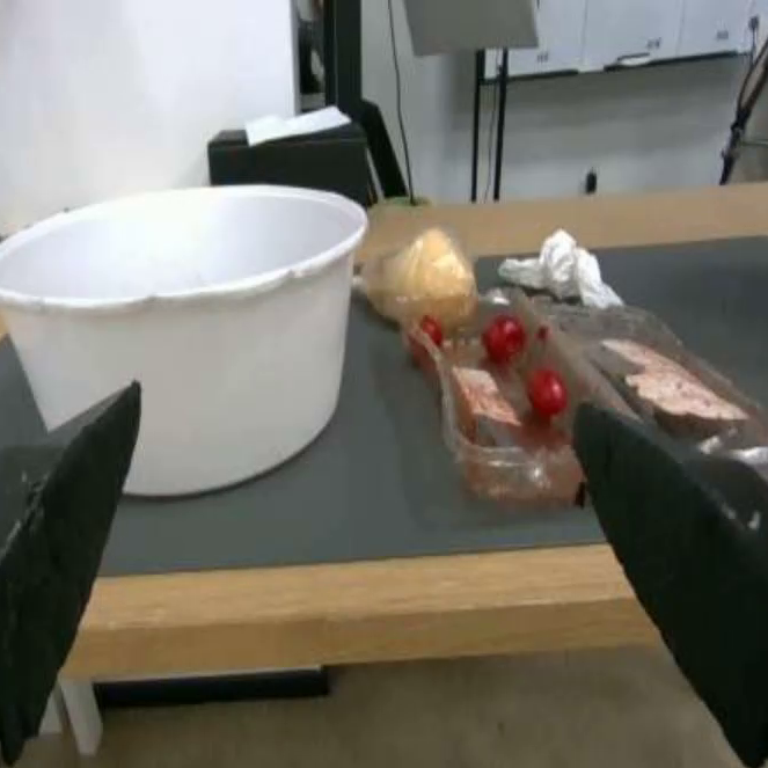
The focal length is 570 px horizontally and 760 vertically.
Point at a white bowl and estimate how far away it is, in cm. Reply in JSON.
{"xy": [240, 343], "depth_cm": 28.2}
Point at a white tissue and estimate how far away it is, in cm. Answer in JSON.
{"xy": [564, 270], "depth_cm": 48.4}
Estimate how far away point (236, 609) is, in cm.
25.6
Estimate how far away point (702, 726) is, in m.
1.096
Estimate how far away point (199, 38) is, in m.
0.815
